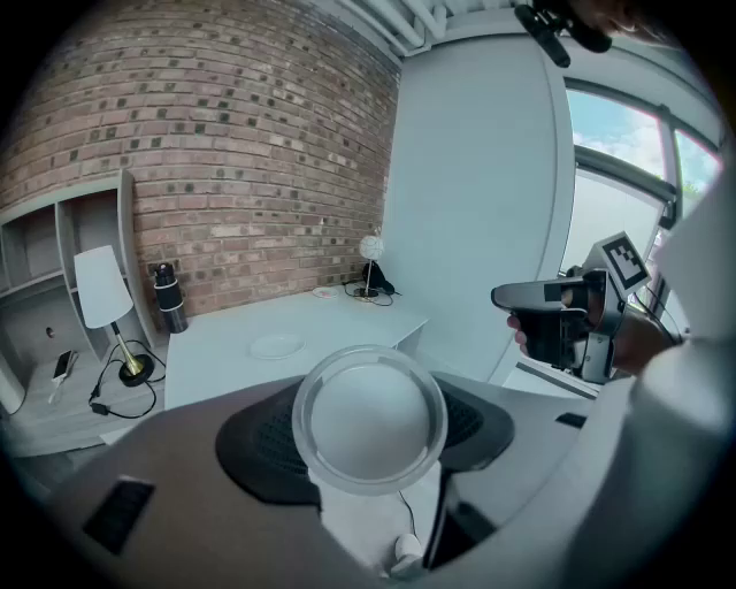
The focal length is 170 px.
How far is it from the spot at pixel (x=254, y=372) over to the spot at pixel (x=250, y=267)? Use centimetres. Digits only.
49.4

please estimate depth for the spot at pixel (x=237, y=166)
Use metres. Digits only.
0.502

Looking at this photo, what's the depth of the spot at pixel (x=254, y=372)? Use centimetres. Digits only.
40.6

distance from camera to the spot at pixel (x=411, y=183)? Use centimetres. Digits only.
104.6

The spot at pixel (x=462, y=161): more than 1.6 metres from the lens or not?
no

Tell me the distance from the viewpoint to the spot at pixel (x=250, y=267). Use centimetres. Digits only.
69.6

